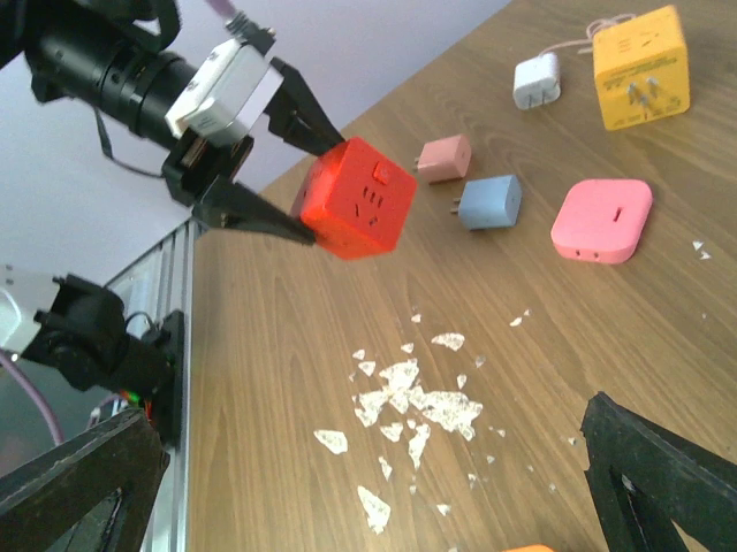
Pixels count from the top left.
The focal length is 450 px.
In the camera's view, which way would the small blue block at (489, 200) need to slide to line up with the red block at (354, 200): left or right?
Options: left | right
left

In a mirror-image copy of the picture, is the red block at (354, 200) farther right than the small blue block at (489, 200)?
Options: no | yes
yes

